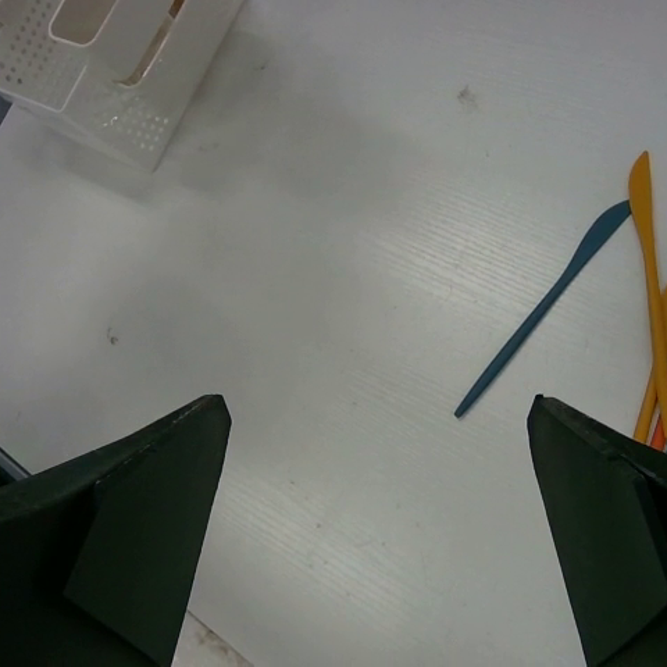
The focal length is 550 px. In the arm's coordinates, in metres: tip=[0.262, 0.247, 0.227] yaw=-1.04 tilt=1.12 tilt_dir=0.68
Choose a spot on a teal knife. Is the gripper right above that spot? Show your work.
Teal knife: pixel (539, 313)
Going straight down, the gripper lands at: (485, 440)
Error right in the picture ≈ 0.040 m
Error up in the picture ≈ 0.081 m
Picture right, in the arm's axes = (cos(yaw), sin(yaw)) = (cos(-1.04), sin(-1.04)) = (0.506, -0.862)
Picture up, in the arm's axes = (-sin(yaw), cos(yaw)) = (0.862, 0.506)
Move = error right · picture right + error up · picture up = 0.040 · (0.506, -0.862) + 0.081 · (0.862, 0.506) = (0.090, 0.007) m
Goal = tip + move = (0.262, 0.247) + (0.090, 0.007) = (0.352, 0.254) m
Length of the move = √(0.090² + 0.007²) = 0.090 m
Lined up (within 0.02 m)? 0.090 ≥ 0.02, so no
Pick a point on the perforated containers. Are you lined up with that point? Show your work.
Perforated containers: pixel (102, 63)
Going straight down, the gripper lands at: (485, 440)
Error right in the picture ≈ -0.235 m
Error up in the picture ≈ 0.257 m
Picture right, in the arm's axes = (cos(yaw), sin(yaw)) = (cos(-1.04), sin(-1.04)) = (0.506, -0.862)
Picture up, in the arm's axes = (-sin(yaw), cos(yaw)) = (0.862, 0.506)
Move = error right · picture right + error up · picture up = -0.235 · (0.506, -0.862) + 0.257 · (0.862, 0.506) = (0.103, 0.333) m
Goal = tip + move = (0.262, 0.247) + (0.103, 0.333) = (0.365, 0.580) m
Length of the move = √(0.103² + 0.333²) = 0.349 m
Lined up (within 0.02 m)? 0.349 ≥ 0.02, so no
